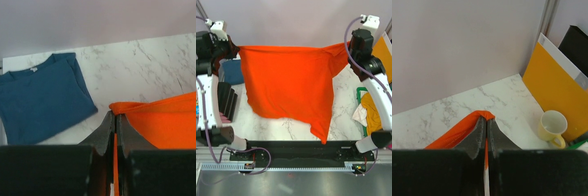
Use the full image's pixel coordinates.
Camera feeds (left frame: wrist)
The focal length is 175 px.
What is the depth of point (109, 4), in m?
0.490
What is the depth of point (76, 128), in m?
0.530
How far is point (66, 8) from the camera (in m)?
0.465
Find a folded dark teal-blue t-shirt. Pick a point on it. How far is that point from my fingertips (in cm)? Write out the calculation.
Where the fingertips would meet: at (116, 113), depth ~ 14.9 cm
Folded dark teal-blue t-shirt: at (39, 100), depth ~ 51.9 cm
Forward = object depth - fingertip depth = 51.9 - 14.9 = 37.0 cm
Right of the fingertips ~ -23.1 cm
Down from the fingertips ~ 0.7 cm
Total distance = sqrt(forward**2 + right**2 + down**2) = sqrt(37.0**2 + (-23.1)**2 + 0.7**2) = 43.6 cm
